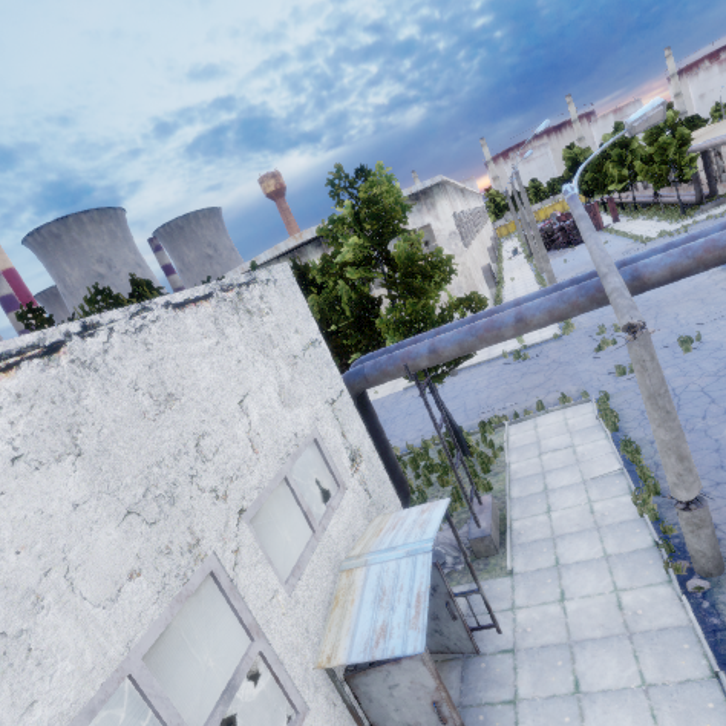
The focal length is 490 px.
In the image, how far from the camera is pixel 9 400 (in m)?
4.20

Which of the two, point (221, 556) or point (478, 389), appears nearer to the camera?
point (221, 556)

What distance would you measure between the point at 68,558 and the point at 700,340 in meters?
19.8

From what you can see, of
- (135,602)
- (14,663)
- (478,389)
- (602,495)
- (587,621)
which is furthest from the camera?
(478,389)

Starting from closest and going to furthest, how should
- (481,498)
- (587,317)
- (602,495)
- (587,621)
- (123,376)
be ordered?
(123,376), (587,621), (602,495), (481,498), (587,317)

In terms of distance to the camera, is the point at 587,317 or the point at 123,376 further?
the point at 587,317

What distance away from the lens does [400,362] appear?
10.5m

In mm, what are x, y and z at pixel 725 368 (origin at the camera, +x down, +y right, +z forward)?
(182, 11442, 14716)

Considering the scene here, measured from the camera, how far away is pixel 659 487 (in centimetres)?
1060

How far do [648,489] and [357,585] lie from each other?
298 inches

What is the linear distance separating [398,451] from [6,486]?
54.0ft

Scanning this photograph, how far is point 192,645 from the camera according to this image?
1311 cm

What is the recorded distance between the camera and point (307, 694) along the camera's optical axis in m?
6.02

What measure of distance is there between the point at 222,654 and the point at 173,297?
9976 mm

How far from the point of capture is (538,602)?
9.36m

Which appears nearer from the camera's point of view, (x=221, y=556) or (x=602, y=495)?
(x=221, y=556)

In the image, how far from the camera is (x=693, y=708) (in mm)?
6376

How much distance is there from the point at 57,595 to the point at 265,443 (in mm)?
3383

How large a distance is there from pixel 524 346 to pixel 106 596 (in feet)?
78.7

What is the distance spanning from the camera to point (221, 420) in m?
6.43

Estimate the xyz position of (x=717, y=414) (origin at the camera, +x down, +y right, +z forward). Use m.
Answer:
(1.40, 9.65, 12.63)

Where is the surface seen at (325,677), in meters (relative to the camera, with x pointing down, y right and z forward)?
(4.26, -0.49, 6.45)

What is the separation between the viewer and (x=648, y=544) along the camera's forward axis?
31.1ft
